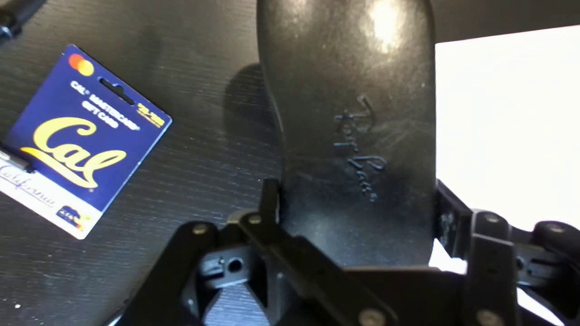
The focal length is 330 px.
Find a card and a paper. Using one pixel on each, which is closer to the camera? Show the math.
Card: pixel (85, 140), depth ≈ 27.2 cm
Paper: pixel (507, 122), depth ≈ 31.1 cm
Depths: 27.2 < 31.1
Closer: card
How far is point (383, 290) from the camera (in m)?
0.09
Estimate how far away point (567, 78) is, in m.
0.31
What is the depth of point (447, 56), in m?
0.29
